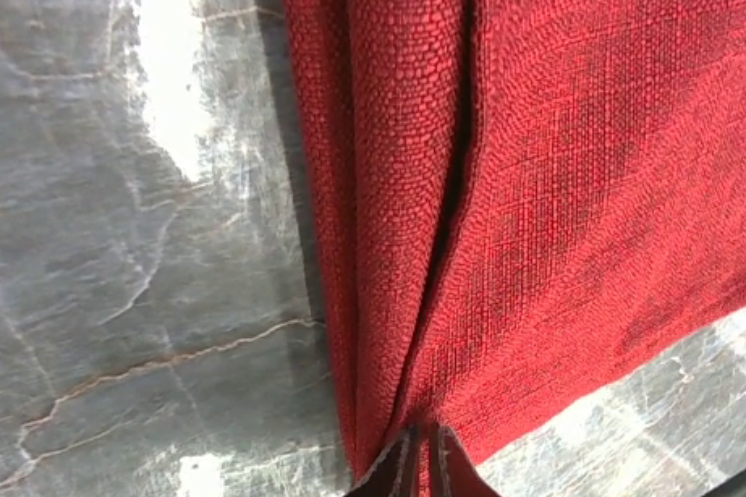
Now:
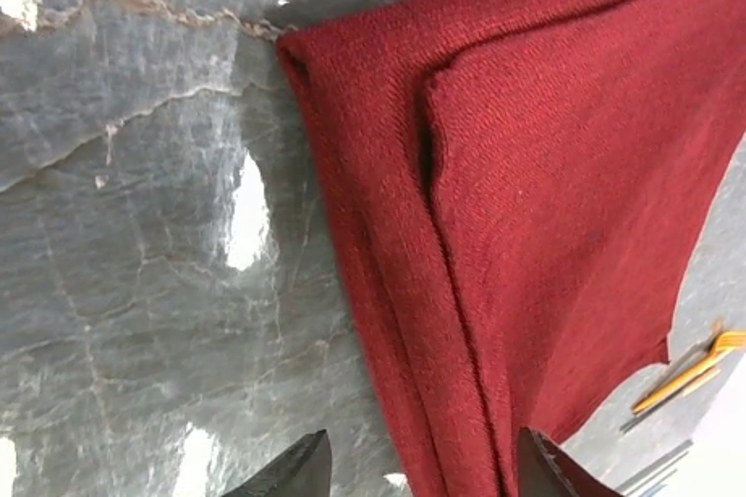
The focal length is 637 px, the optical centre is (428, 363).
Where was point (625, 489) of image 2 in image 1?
out of view
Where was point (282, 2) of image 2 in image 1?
out of view
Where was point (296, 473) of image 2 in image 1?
on the gripper
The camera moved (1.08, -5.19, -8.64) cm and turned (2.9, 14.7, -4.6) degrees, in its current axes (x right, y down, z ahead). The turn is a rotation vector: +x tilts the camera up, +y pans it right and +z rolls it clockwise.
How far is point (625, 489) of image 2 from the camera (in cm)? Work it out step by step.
Match in image 1: out of view, so can't triangulate
Estimated depth ≈ 66.5 cm
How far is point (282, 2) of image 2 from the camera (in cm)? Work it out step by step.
Match in image 1: out of view, so can't triangulate
Estimated depth ≈ 11.9 cm
